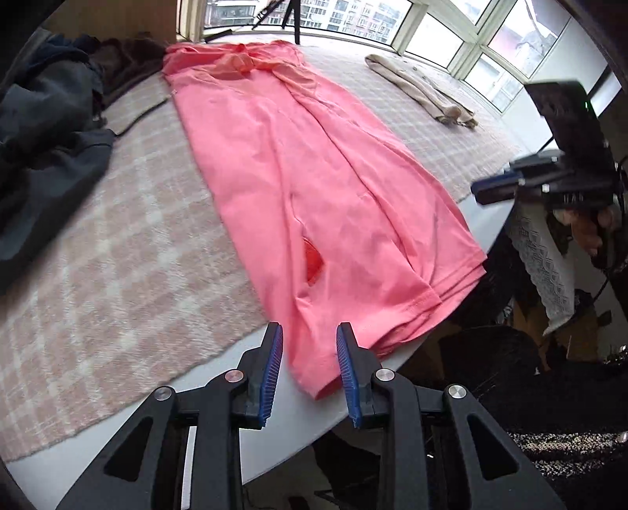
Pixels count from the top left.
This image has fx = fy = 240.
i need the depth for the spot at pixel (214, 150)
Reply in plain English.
In camera coordinates, the spot at pixel (214, 150) has a depth of 19.0 cm.
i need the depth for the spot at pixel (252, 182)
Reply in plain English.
In camera coordinates, the spot at pixel (252, 182) has a depth of 18.6 cm.
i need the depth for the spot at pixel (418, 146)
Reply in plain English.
In camera coordinates, the spot at pixel (418, 146) has a depth of 29.8 cm.
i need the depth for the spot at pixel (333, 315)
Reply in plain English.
In camera coordinates, the spot at pixel (333, 315) has a depth of 15.8 cm.
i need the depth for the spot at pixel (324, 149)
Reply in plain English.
In camera coordinates, the spot at pixel (324, 149) has a depth of 22.8 cm.
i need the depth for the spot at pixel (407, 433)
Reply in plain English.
In camera coordinates, the spot at pixel (407, 433) has a depth of 4.9 cm.
